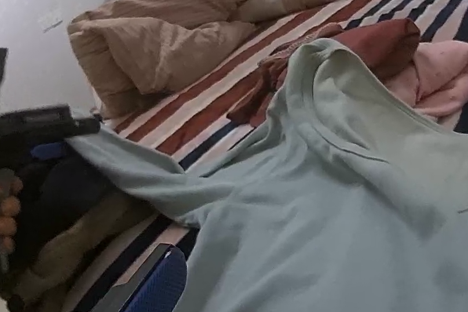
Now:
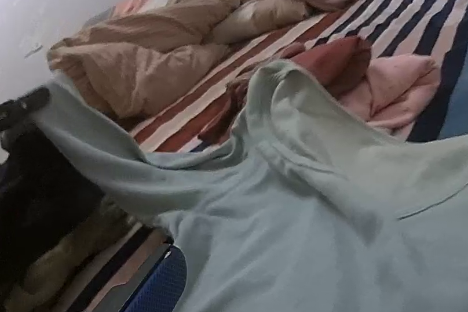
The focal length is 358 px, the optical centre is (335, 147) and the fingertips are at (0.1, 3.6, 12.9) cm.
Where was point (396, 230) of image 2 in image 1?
[457, 225]
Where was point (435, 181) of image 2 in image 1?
out of view
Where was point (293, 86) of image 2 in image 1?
[339, 67]
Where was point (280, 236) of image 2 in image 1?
[322, 228]
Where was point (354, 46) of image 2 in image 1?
[403, 28]
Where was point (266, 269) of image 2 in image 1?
[307, 264]
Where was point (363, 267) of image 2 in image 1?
[416, 264]
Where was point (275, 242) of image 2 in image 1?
[316, 234]
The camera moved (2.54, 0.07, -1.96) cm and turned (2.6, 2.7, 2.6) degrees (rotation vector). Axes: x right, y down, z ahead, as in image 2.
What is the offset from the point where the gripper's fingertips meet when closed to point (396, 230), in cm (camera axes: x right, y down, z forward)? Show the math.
Same point in image 1: (457, 225)
Lens distortion: too large to triangulate
Depth ≈ 21.6 cm
Right of the camera ≈ 3.8 cm
Down from the camera ≈ 5.2 cm
Offset = (right, down, depth) - fingertips = (3.8, 5.2, 21.6) - (0.1, 3.6, 12.9) = (3.7, 1.6, 8.7) cm
Between the fingers? no
